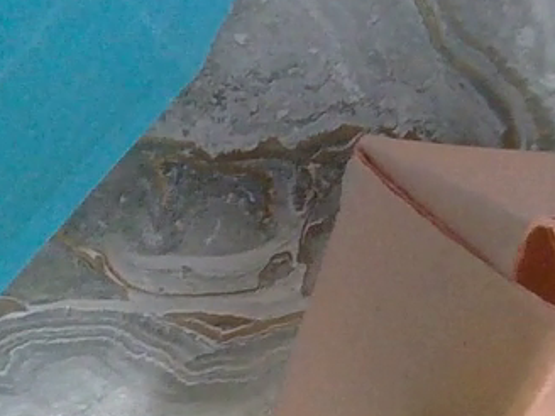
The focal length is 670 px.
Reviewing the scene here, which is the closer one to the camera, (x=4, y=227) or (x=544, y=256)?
(x=544, y=256)

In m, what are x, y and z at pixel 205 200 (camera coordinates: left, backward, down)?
(0.016, -0.146, -0.002)

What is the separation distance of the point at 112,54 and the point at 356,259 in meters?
0.053

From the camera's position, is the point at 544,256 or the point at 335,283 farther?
the point at 335,283

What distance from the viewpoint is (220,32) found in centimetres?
13.9

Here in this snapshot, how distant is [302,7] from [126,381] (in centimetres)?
9.2

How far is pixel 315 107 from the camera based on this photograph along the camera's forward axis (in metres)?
0.152

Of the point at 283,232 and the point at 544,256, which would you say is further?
the point at 283,232

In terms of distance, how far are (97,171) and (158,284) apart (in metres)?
0.037

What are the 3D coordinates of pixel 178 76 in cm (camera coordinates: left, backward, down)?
(1.8, -12.0, -2.4)

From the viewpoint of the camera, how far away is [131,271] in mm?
143

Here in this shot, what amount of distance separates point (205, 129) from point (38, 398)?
0.224 feet

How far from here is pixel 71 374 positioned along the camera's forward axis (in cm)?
14.3

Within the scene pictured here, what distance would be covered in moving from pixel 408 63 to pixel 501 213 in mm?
87

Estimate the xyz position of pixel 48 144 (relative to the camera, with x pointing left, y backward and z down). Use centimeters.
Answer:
(3.9, -11.2, -1.1)

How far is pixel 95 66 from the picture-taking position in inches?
4.38

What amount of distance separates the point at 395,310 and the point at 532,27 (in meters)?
0.110

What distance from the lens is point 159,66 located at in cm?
11.7

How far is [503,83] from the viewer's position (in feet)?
0.564

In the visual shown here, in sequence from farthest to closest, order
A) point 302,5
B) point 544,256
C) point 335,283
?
point 302,5 > point 335,283 > point 544,256

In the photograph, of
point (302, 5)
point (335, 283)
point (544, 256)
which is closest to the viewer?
point (544, 256)

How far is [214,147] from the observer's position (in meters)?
0.144

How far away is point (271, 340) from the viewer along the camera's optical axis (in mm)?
162
